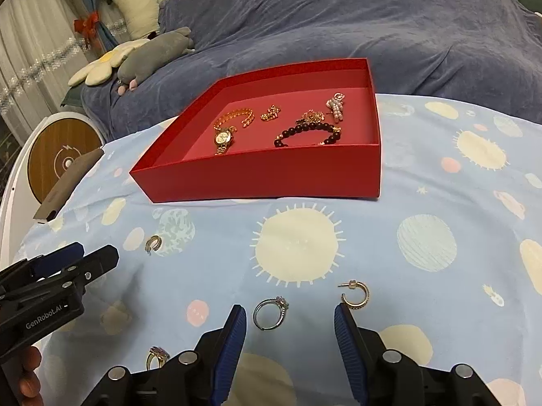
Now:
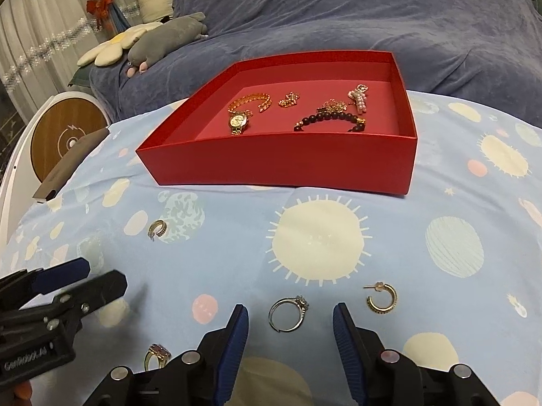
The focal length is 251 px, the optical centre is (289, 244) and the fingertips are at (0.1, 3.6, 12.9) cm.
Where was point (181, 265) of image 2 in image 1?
[175, 275]
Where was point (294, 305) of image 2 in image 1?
[275, 305]
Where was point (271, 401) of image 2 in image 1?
[257, 391]
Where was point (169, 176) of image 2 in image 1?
[161, 194]
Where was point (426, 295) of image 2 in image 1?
[398, 290]
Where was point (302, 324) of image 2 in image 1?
[282, 322]
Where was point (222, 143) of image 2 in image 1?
[209, 162]
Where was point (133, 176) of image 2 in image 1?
[129, 195]
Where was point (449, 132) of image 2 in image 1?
[424, 132]
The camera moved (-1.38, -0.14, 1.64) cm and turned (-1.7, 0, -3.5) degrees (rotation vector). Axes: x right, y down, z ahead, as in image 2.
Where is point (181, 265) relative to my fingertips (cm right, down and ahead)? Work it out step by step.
Match in image 1: (175, 275)
Lens distortion: small
With the camera's turn undone = (175, 275) rotated by (1.7, 0, 3.5) degrees = (174, 260)
Parallax in x = 174 - 181 = -7 px, too small to triangulate
Depth by eye ≈ 17.2 cm
Right of the camera ≈ -7.9 cm
Down from the camera ≈ 1.5 cm
From the fingertips = (right, down, depth) - fingertips = (-7.9, 1.5, 17.2) - (0.1, 3.6, 12.9) = (-8.0, -2.1, 4.3) cm
If I closed now, would that point be between the fingertips? no
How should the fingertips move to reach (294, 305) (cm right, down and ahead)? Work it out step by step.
Match in image 1: (275, 305)
Lens distortion: small
With the camera's turn undone = (275, 305) rotated by (1.7, 0, 3.5) degrees = (272, 296)
Parallax in x = 272 - 294 = -22 px
Pixels from centre = 272 - 289 = -17 px
Depth = (focal length * move right - pixels from centre * move ahead) / parallax = (251 * (-1.38) - (-17) * 1.64) / (-22) = (-346.38 - (-27.88)) / (-22) = -318.5 / (-22) = 14.5 cm
Right of the camera = (x - centre x) * depth / focal length = (294 - 289) * 14.5 / 251 = 0.3 cm
Down from the camera = (y - centre y) * depth / focal length = (305 - 244) * 14.5 / 251 = 3.5 cm
From the fingertips = (right, down, depth) - fingertips = (0.3, 3.5, 14.5) - (0.1, 3.6, 12.9) = (0.2, -0.1, 1.6) cm
If I closed now, would that point be between the fingertips? no
